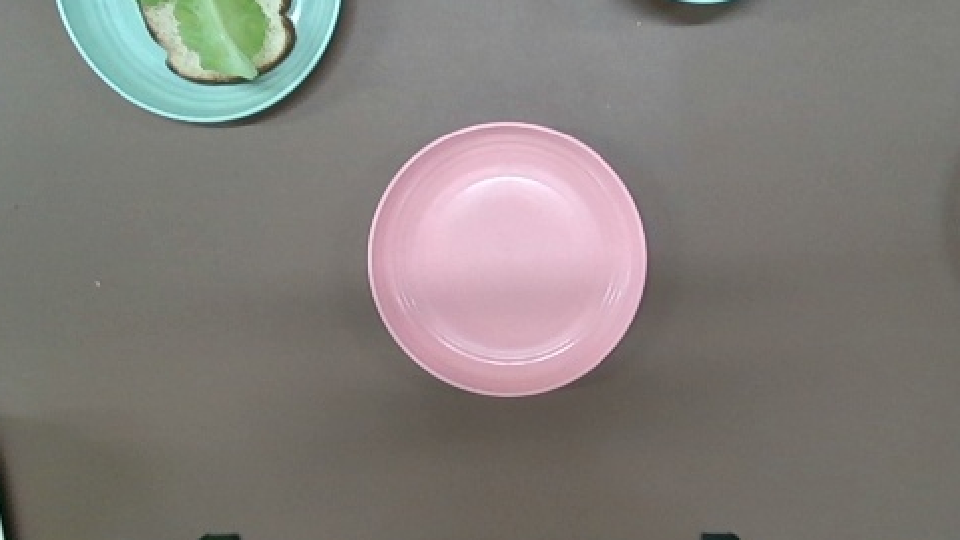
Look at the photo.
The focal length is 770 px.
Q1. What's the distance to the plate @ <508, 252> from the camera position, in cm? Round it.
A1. 57 centimetres

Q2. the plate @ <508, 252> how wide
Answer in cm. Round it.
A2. 20 centimetres

